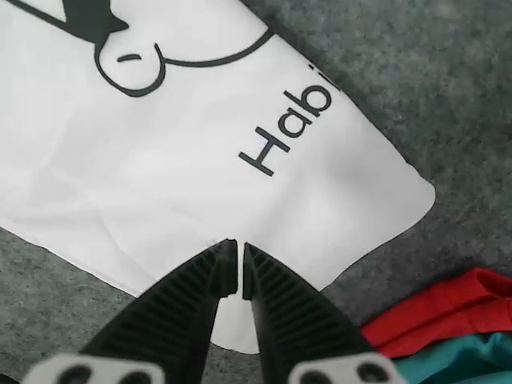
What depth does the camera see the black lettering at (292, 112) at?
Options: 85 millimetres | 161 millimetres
161 millimetres
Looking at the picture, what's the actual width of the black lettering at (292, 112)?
12 millimetres
